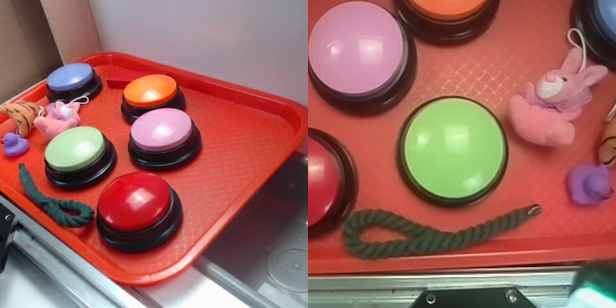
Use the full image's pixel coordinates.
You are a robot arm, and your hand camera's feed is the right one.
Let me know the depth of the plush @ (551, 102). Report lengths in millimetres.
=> Roughly 270 mm.
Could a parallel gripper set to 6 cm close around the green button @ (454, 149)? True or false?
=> False
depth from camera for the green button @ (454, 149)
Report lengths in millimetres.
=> Depth: 264 mm.
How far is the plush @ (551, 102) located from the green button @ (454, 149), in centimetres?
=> ~8.1 cm
